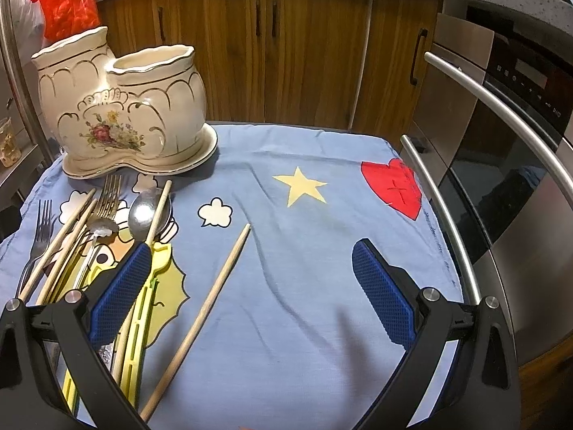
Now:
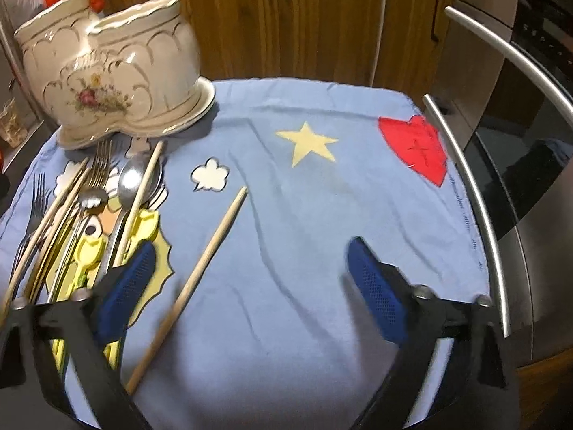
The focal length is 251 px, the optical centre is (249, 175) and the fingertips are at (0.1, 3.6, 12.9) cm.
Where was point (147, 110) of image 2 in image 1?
[159, 151]
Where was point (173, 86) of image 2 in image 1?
[185, 130]
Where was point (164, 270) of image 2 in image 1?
[179, 296]
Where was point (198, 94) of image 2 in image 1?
[203, 139]
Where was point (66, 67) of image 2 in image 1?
[84, 100]
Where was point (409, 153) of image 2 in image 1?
[388, 193]
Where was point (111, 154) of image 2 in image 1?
[119, 187]
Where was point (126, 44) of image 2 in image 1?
[147, 88]
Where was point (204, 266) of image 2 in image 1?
[217, 291]
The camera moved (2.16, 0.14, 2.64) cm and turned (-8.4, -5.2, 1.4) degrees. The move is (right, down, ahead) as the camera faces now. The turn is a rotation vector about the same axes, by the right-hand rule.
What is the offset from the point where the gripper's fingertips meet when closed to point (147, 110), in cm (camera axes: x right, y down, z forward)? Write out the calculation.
In image 1: (159, 151)
Lens distortion: too large to triangulate
Estimated depth ≈ 18.4 cm
Right of the camera ≈ -8.1 cm
Down from the camera ≈ -5.1 cm
From the fingertips = (right, down, depth) - fingertips = (-8.1, -5.1, 18.4) - (0.1, 3.6, 12.9) = (-8.2, -8.7, 5.5) cm
Between the fingers? no
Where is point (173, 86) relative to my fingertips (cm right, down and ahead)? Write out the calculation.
In image 1: (185, 130)
Lens distortion: too large to triangulate
Estimated depth ≈ 18.0 cm
Right of the camera ≈ -5.9 cm
Down from the camera ≈ -6.9 cm
From the fingertips = (right, down, depth) - fingertips = (-5.9, -6.9, 18.0) - (0.1, 3.6, 12.9) = (-6.0, -10.5, 5.1) cm
Between the fingers? no
